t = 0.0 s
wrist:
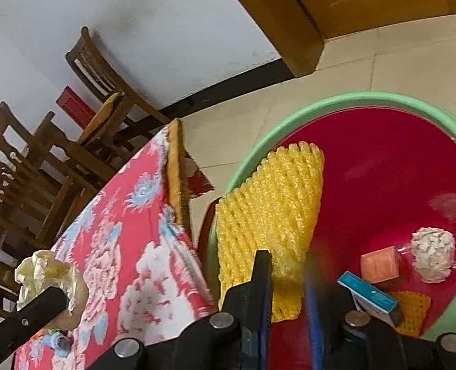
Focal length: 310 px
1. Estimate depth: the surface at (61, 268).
19.4 centimeters
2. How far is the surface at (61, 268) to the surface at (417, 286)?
39.0 centimeters
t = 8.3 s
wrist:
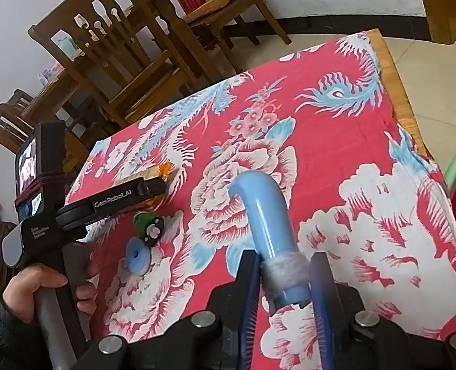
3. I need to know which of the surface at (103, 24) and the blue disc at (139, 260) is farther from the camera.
the surface at (103, 24)
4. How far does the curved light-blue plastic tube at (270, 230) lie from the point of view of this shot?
12.3 centimeters
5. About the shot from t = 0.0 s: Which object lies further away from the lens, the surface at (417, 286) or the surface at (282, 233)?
the surface at (417, 286)
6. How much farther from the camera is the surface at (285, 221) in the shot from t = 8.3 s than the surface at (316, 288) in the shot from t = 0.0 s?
3.4 centimeters
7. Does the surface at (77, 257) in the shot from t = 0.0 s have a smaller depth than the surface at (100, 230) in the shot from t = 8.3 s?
no
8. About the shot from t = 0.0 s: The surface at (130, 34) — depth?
156.3 centimeters
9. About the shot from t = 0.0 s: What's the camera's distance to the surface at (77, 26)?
164.9 centimeters
